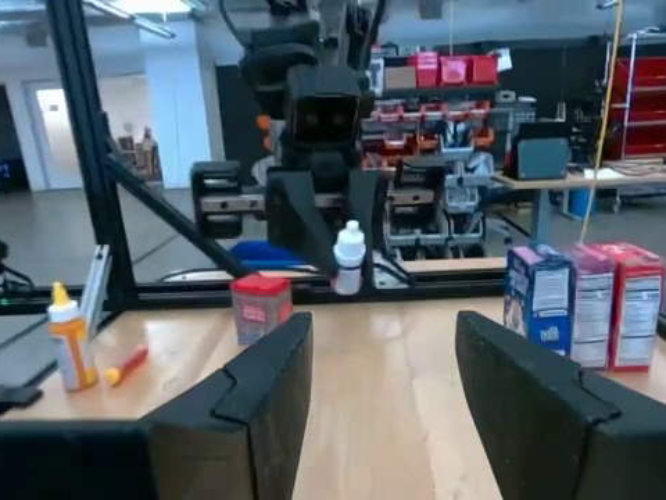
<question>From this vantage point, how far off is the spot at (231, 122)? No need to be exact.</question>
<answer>4.96 m.</answer>
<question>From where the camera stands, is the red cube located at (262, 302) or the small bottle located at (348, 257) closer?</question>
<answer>The small bottle.</answer>
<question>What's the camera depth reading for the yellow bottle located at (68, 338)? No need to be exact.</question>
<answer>0.47 m.</answer>
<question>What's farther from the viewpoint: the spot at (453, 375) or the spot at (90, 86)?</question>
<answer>The spot at (90, 86).</answer>
